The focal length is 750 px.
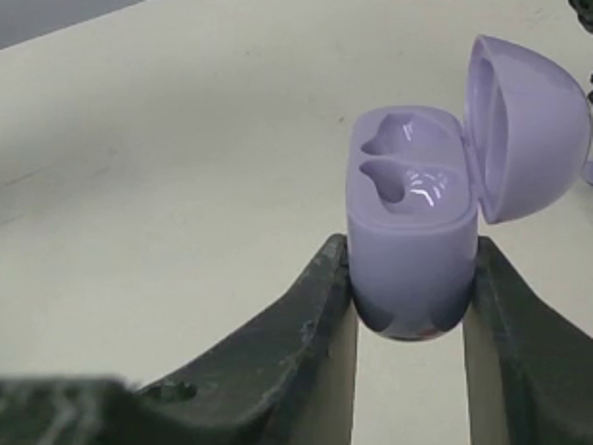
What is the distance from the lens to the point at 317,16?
0.644 meters

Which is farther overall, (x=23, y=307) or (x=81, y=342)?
(x=23, y=307)

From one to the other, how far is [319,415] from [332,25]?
572 mm

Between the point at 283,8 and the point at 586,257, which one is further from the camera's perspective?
the point at 283,8

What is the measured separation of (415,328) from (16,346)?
0.368 meters

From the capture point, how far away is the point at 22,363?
43.1 cm

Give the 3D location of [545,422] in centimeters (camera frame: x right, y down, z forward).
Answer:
(2.1, 1.7, 6.3)

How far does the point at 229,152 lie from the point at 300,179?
0.209 feet

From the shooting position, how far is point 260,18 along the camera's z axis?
0.659 meters

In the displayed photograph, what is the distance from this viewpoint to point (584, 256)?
39.5cm

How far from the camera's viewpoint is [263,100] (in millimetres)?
565

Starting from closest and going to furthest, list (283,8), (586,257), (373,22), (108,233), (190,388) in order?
(190,388) < (586,257) < (108,233) < (373,22) < (283,8)

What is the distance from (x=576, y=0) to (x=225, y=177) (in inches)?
10.53

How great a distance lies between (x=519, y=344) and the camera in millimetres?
90

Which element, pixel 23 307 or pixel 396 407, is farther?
pixel 23 307

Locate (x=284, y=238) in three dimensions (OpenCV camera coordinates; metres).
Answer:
(-0.005, 0.009, 0.456)

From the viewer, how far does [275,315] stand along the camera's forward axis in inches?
4.16

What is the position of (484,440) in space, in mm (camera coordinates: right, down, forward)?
(27, 32, 108)

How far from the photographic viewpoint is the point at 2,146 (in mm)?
590

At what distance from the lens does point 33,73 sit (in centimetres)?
66.2

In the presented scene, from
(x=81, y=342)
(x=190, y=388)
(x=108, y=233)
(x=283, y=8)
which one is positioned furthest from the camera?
(x=283, y=8)

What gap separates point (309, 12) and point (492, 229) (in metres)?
0.313
